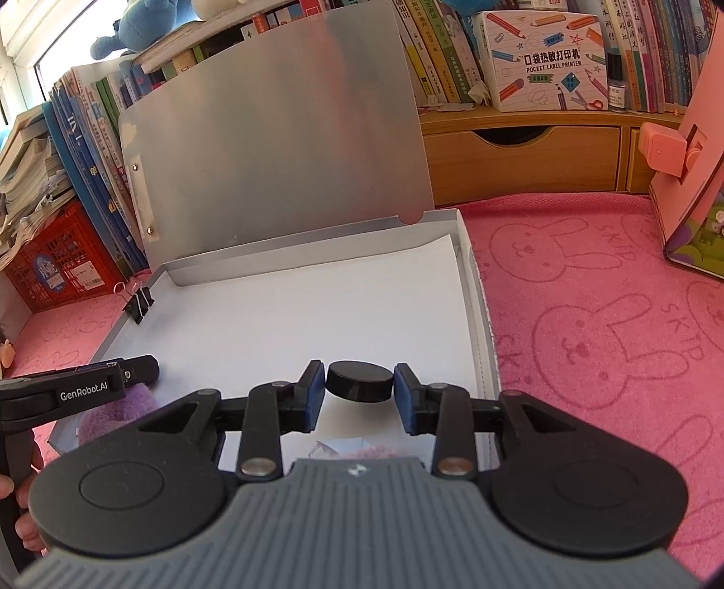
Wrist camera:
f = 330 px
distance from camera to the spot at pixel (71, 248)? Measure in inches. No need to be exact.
14

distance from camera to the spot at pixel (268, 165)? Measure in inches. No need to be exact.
11

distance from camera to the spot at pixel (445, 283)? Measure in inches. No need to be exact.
9

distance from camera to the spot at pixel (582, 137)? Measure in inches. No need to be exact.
9

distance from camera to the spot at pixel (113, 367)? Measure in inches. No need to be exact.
6

